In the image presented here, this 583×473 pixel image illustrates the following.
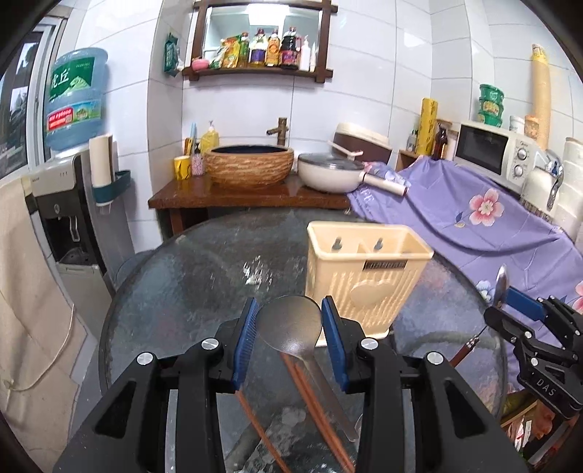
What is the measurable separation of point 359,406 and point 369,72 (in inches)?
56.19

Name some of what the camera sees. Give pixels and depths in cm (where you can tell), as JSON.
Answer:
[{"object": "cream perforated utensil holder", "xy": [364, 277], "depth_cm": 22.6}, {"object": "glass table", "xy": [190, 291]}, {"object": "water dispenser", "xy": [69, 204]}, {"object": "dull metal spoon", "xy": [292, 326], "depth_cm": 11.0}]

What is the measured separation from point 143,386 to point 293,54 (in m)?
1.191

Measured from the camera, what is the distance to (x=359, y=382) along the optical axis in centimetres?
6.4

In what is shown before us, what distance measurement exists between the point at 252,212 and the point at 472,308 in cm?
64.3

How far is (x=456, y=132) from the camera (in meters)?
0.809

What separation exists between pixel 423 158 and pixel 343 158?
49.6 cm

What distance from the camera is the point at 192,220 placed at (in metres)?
0.907

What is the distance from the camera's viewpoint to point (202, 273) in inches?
16.00

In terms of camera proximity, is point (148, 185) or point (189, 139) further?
point (189, 139)

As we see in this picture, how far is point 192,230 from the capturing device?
545mm

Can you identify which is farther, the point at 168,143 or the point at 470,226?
the point at 168,143

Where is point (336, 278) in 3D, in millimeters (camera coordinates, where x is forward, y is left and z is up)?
(222, -46, -34)

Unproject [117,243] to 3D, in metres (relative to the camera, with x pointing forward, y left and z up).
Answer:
(0.734, 0.730, 0.006)

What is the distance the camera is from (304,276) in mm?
426

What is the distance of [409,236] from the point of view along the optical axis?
0.881 ft

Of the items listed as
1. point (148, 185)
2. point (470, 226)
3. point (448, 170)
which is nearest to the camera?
point (470, 226)

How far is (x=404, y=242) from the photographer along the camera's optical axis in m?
0.277
